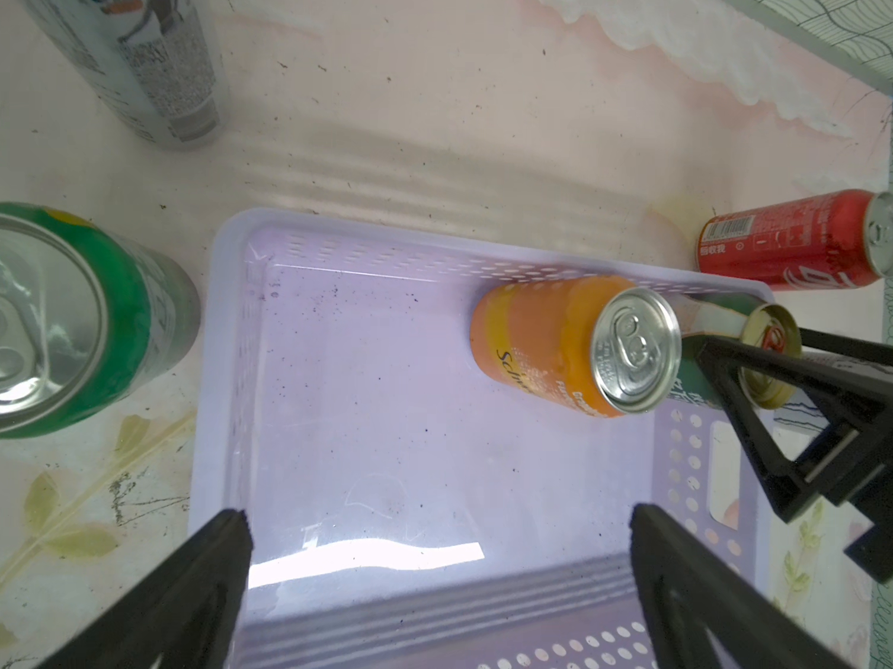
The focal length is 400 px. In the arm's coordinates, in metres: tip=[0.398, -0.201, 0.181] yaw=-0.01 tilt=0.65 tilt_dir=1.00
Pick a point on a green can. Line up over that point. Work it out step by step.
Green can: pixel (33, 315)
Where the gripper would land: (341, 410)
Offset right in the image ≈ -0.099 m
Offset up in the image ≈ 0.049 m
Image right, in the arm's axes = (cos(yaw), sin(yaw)) = (cos(-0.01), sin(-0.01)) = (1.000, -0.010)
Image up, in the arm's axes = (-sin(yaw), cos(yaw)) = (0.010, 1.000)
Move = offset right × image right + offset up × image up = -0.099 × (1.000, -0.010) + 0.049 × (0.010, 1.000) = (-0.099, 0.050) m
Goal = tip + move = (0.398, -0.201) + (-0.099, 0.050) = (0.299, -0.151) m
Length of the move = √((-0.099)² + 0.050²) = 0.111 m
Lined up before moving (within 0.02 m)? 0.111 ≥ 0.02, so no
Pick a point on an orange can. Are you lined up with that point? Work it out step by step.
Orange can: pixel (582, 341)
Where the gripper would land: (341, 410)
Offset right in the image ≈ 0.086 m
Offset up in the image ≈ 0.040 m
Image right, in the arm's axes = (cos(yaw), sin(yaw)) = (cos(-0.01), sin(-0.01)) = (1.000, -0.010)
Image up, in the arm's axes = (-sin(yaw), cos(yaw)) = (0.010, 1.000)
Move = offset right × image right + offset up × image up = 0.086 × (1.000, -0.010) + 0.040 × (0.010, 1.000) = (0.086, 0.039) m
Goal = tip + move = (0.398, -0.201) + (0.086, 0.039) = (0.484, -0.162) m
Length of the move = √(0.086² + 0.039²) = 0.094 m
Lined up (within 0.02 m)? 0.094 ≥ 0.02, so no
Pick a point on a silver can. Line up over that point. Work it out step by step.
Silver can: pixel (120, 13)
Where the gripper would land: (341, 410)
Offset right in the image ≈ -0.082 m
Offset up in the image ≈ 0.132 m
Image right, in the arm's axes = (cos(yaw), sin(yaw)) = (cos(-0.01), sin(-0.01)) = (1.000, -0.010)
Image up, in the arm's axes = (-sin(yaw), cos(yaw)) = (0.010, 1.000)
Move = offset right × image right + offset up × image up = -0.082 × (1.000, -0.010) + 0.132 × (0.010, 1.000) = (-0.081, 0.133) m
Goal = tip + move = (0.398, -0.201) + (-0.081, 0.133) = (0.317, -0.068) m
Length of the move = √((-0.081)² + 0.133²) = 0.156 m
Lined up before moving (within 0.02 m)? 0.156 ≥ 0.02, so no
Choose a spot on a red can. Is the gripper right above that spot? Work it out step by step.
Red can: pixel (831, 241)
Where the gripper would land: (341, 410)
Offset right in the image ≈ 0.307 m
Offset up in the image ≈ 0.100 m
Image right, in the arm's axes = (cos(yaw), sin(yaw)) = (cos(-0.01), sin(-0.01)) = (1.000, -0.010)
Image up, in the arm's axes = (-sin(yaw), cos(yaw)) = (0.010, 1.000)
Move = offset right × image right + offset up × image up = 0.307 × (1.000, -0.010) + 0.100 × (0.010, 1.000) = (0.308, 0.097) m
Goal = tip + move = (0.398, -0.201) + (0.308, 0.097) = (0.706, -0.104) m
Length of the move = √(0.308² + 0.097²) = 0.323 m
Lined up (within 0.02 m)? 0.323 ≥ 0.02, so no
